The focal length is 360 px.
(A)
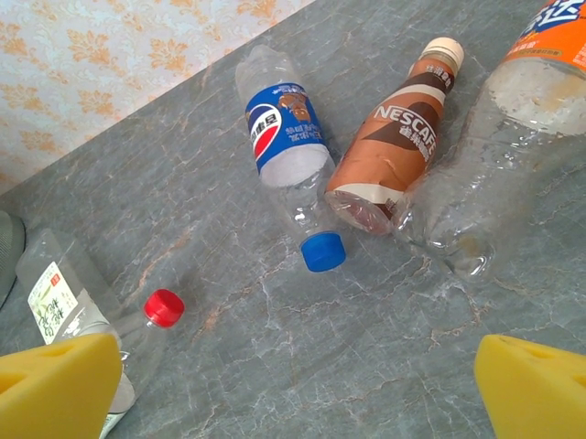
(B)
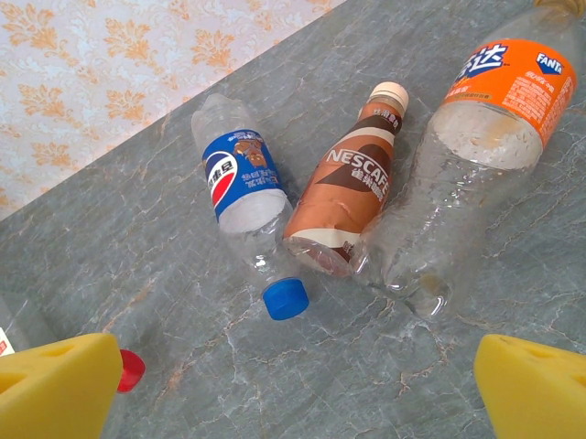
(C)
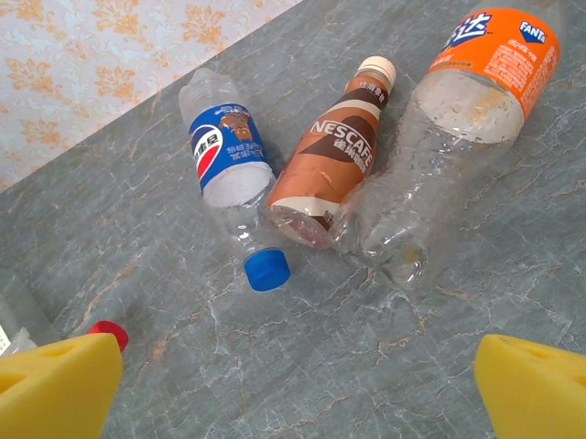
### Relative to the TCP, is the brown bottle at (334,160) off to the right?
yep

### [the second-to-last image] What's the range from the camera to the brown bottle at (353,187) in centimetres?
The camera is 23.9 centimeters from the brown bottle at (353,187).

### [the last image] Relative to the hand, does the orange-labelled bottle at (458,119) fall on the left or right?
Right for the orange-labelled bottle at (458,119).

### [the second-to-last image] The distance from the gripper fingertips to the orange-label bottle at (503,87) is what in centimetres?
19.8 centimeters in a straight line.

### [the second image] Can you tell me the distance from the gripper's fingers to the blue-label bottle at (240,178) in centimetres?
roughly 21.6 centimeters

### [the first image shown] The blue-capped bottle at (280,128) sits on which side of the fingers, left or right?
Going by the photo, left.

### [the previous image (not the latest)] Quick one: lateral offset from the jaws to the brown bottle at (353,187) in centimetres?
That's 3.7 centimeters right.

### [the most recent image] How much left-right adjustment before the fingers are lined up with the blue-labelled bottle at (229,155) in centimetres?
Maybe 5.5 centimeters left.

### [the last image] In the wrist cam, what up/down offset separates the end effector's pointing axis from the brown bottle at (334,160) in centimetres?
Offset is 0.2 centimeters up.

